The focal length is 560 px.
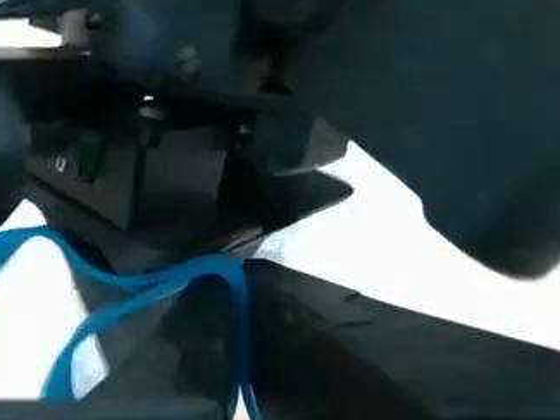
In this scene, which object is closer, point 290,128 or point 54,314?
point 290,128

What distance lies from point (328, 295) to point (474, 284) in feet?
0.487

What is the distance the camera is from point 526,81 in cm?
8.4

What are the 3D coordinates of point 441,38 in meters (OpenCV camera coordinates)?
(0.023, -0.025, 0.087)

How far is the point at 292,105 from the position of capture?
102 mm

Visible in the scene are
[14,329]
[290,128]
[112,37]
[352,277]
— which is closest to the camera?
[112,37]

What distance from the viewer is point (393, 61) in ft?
0.296

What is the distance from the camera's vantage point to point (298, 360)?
2.85 inches

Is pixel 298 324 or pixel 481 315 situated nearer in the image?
pixel 298 324

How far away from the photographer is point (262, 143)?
0.362 ft

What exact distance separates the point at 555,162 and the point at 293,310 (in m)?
0.042

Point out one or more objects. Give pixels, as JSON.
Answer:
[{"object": "blue rubber band", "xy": [140, 295]}]

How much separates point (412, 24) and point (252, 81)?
2.6 centimetres

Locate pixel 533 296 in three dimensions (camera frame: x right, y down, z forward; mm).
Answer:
(91, 32, 227)

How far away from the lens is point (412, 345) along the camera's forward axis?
2.56 inches

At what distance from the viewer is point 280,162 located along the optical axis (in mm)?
112

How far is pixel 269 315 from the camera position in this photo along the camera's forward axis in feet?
0.276
